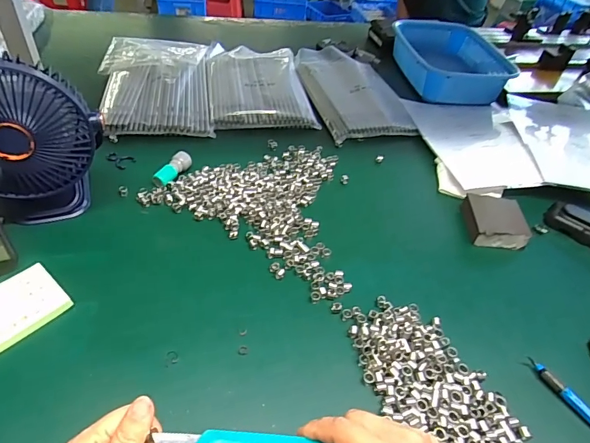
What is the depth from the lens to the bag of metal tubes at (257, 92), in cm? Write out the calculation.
Opposite edges: (208, 60), (321, 127)
Actual size across the line of sight ≈ 25.4 cm
Size in pixels = √((321 - 208)² + (127 - 60)²) = 131 px
Focal length ≈ 400 px
Depth = focal length · actual size / size in pixels = 400 · 25.4 / 131 = 77.6 cm
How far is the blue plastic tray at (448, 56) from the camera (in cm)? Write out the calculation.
Opposite edges: (396, 62), (518, 67)
Actual size across the line of sight ≈ 27.3 cm
Size in pixels = √((518 - 396)² + (67 - 62)²) = 122 px
Depth = focal length · actual size / size in pixels = 400 · 27.3 / 122 = 89.5 cm
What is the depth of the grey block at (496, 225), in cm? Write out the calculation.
Opposite edges: (463, 222), (527, 222)
Actual size across the line of sight ≈ 8.6 cm
Size in pixels = 527 - 463 = 64 px
Depth = focal length · actual size / size in pixels = 400 · 8.6 / 64 = 53.8 cm
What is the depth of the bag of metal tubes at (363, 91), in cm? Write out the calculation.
Opposite edges: (298, 51), (418, 134)
Actual size across the line of sight ≈ 29.1 cm
Size in pixels = √((418 - 298)² + (134 - 51)²) = 146 px
Depth = focal length · actual size / size in pixels = 400 · 29.1 / 146 = 79.7 cm
